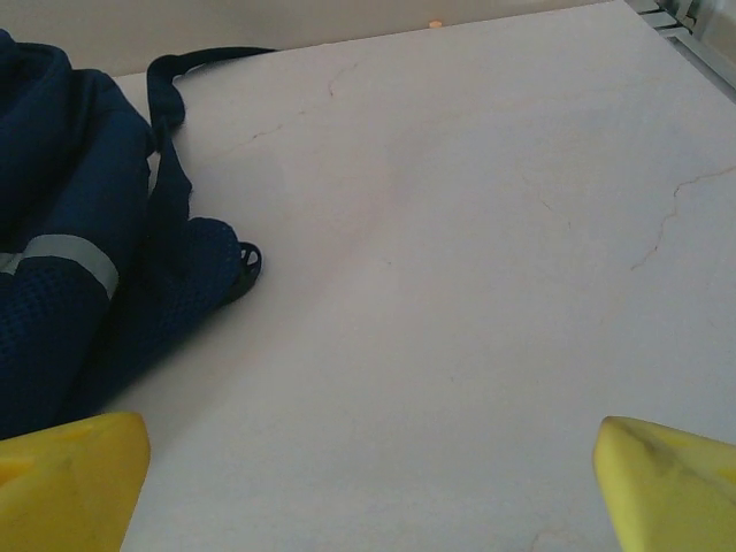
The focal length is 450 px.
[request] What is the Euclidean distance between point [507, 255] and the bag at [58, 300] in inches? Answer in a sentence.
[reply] In the real scene, point [507, 255] and the bag at [58, 300] are separated by 7.4 inches, point to point.
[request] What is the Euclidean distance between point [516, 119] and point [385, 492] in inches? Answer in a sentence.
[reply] In the real scene, point [516, 119] and point [385, 492] are separated by 9.2 inches, point to point.
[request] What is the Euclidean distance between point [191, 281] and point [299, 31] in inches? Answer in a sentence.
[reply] In the real scene, point [191, 281] and point [299, 31] are separated by 11.8 inches, point to point.
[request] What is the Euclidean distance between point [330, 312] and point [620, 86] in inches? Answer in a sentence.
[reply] In the real scene, point [330, 312] and point [620, 86] are separated by 9.8 inches, point to point.
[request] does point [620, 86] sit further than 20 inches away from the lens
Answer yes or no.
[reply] No.
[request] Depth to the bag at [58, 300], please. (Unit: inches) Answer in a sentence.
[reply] The depth of the bag at [58, 300] is 6.3 inches.
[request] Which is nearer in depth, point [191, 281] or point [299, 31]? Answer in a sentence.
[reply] Of point [191, 281] and point [299, 31], the one in front from the camera's view is point [191, 281].
